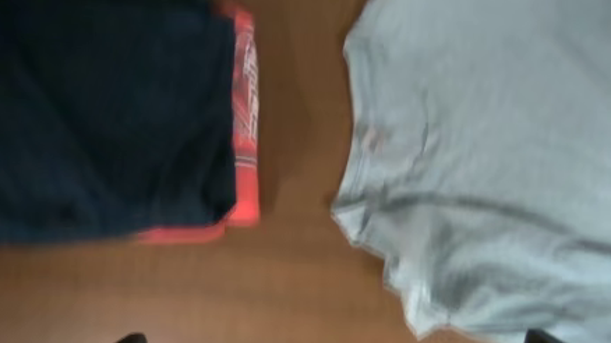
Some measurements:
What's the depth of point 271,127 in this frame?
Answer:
around 44.3 cm
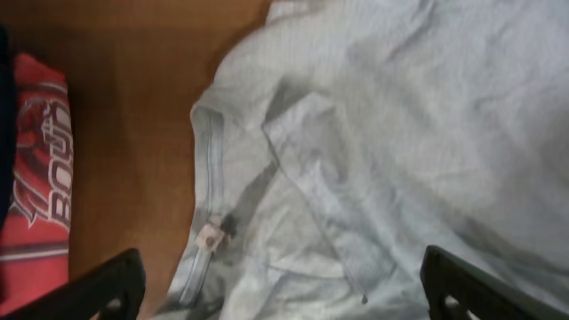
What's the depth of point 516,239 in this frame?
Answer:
around 21.6 cm
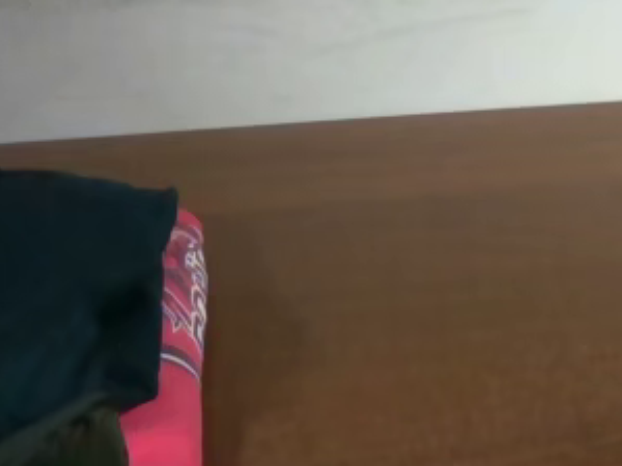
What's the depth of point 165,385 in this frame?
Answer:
around 30.7 cm
